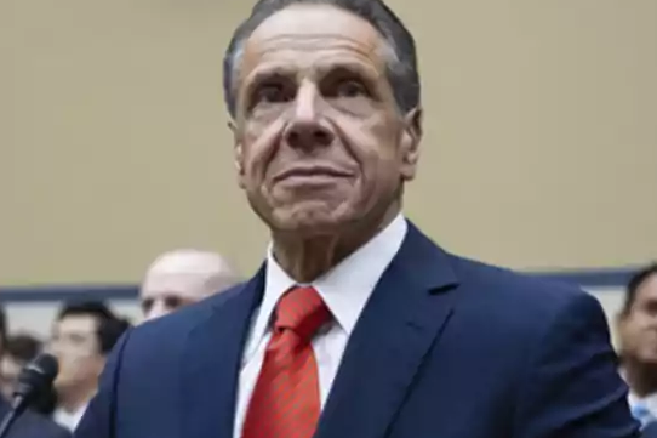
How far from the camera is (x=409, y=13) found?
5.68 m

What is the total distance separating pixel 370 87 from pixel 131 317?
429cm

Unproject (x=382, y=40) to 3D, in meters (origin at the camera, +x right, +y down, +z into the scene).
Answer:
(0.05, -0.17, 1.57)

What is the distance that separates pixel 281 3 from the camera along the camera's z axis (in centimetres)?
158

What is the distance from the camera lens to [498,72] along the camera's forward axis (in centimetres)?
558

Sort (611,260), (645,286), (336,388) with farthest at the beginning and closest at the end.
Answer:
(611,260) > (645,286) > (336,388)

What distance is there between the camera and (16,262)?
20.0ft

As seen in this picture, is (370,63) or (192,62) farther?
(192,62)

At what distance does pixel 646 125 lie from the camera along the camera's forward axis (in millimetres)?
5343

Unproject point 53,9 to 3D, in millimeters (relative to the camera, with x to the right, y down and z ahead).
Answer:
(-1066, -813, 6185)

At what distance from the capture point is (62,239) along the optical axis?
606cm

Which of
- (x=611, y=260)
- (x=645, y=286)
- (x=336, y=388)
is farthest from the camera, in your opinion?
(x=611, y=260)

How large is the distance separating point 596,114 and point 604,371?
159 inches

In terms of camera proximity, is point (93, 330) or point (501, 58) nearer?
point (93, 330)

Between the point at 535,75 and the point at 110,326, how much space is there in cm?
205

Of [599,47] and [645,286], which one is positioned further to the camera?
[599,47]

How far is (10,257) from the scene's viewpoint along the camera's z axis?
6.12 metres

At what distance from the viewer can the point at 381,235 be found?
157 cm

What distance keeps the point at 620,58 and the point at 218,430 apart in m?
4.14

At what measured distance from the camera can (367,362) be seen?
147 centimetres

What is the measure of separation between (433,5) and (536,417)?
14.4 feet

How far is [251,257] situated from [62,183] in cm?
88

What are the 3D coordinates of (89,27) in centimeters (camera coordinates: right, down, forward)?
(-92, -74, 613)
